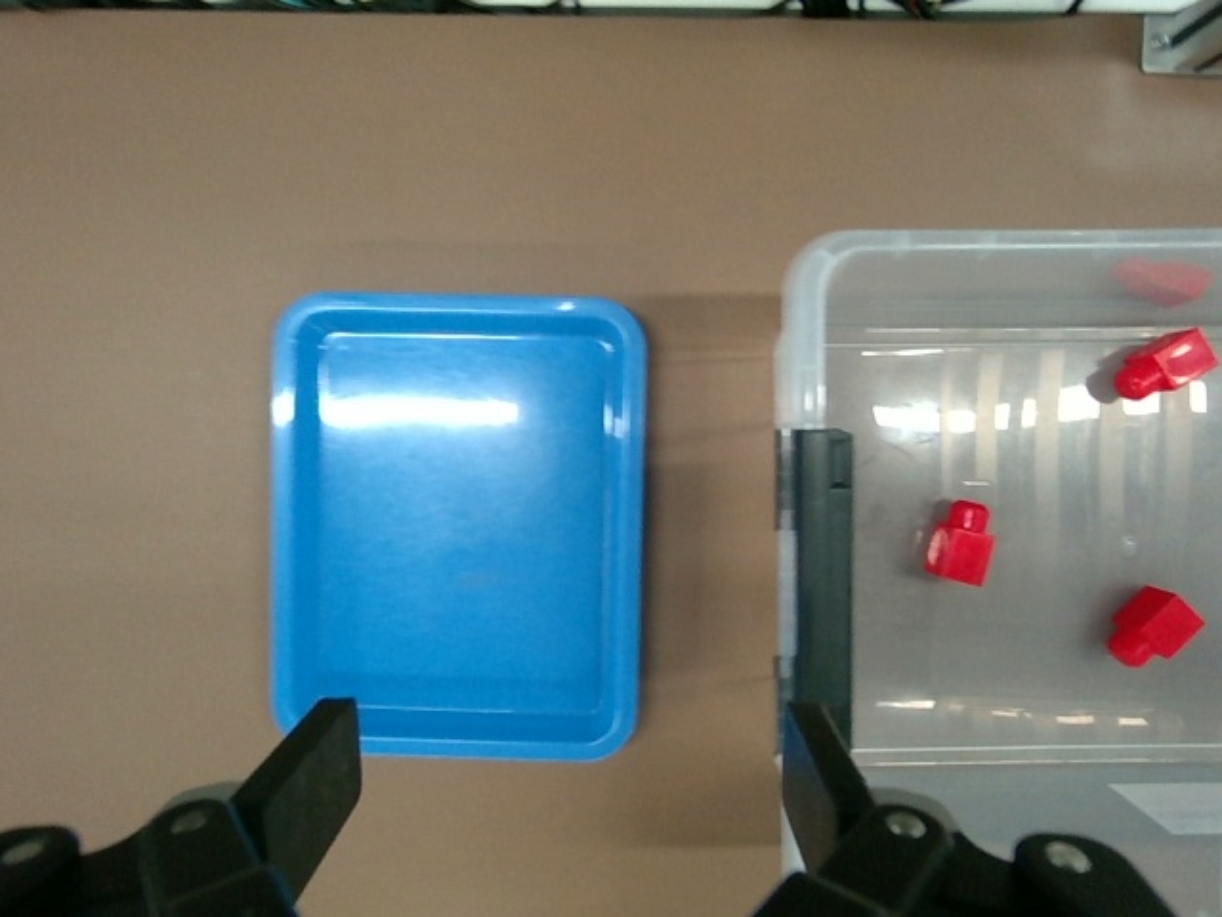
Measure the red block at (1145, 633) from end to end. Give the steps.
True size ≈ 5.9 cm
Opposite edges: (1120, 659), (1180, 598)
Size in the image = sqrt((1180 - 1120)^2 + (659 - 598)^2) = 86 px
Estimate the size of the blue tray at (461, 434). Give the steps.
True size ≈ 32.9 cm
Opposite edges: (450, 755), (461, 296)
Size in the image = sqrt((461 - 450)^2 + (755 - 296)^2) = 459 px
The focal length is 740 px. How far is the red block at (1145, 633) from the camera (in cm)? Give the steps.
Distance = focal length * true size / size in the image = 740 * 5.9 / 86 = 50.8 cm
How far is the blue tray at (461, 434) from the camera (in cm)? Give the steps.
Distance = focal length * true size / size in the image = 740 * 32.9 / 459 = 53.0 cm
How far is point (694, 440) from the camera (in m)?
0.551
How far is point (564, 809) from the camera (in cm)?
56.1
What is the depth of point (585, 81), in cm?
54.0
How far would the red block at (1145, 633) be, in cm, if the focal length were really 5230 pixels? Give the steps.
Distance = focal length * true size / size in the image = 5230 * 5.9 / 86 = 358.8 cm
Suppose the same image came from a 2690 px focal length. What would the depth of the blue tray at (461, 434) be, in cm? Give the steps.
Distance = focal length * true size / size in the image = 2690 * 32.9 / 459 = 192.8 cm
